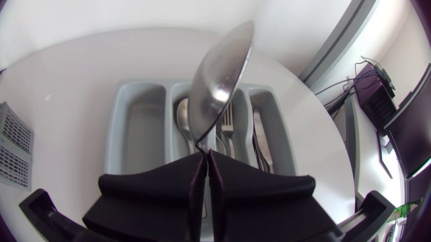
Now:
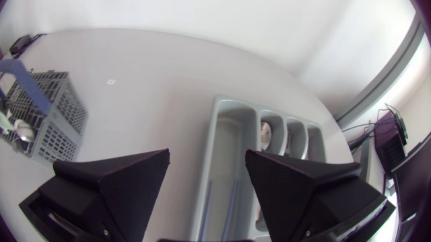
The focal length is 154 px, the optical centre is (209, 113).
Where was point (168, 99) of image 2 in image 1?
[90, 99]
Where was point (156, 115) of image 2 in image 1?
[79, 118]
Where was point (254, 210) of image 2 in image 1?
hidden
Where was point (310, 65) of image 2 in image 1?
[260, 27]
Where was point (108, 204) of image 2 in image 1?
on the gripper
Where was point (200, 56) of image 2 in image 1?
[125, 47]
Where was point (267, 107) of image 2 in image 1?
[182, 80]
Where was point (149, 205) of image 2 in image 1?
on the gripper
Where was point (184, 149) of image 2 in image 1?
[103, 148]
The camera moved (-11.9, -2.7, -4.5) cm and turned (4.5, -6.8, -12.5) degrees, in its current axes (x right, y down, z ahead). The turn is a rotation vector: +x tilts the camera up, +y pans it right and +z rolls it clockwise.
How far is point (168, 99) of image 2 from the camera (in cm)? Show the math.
Match in image 1: (90, 99)
Lens distortion: too large to triangulate
Depth by eye: about 32.4 cm
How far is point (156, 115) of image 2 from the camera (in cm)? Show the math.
Match in image 1: (79, 118)
Lens distortion: too large to triangulate
Depth by eye: about 29.5 cm
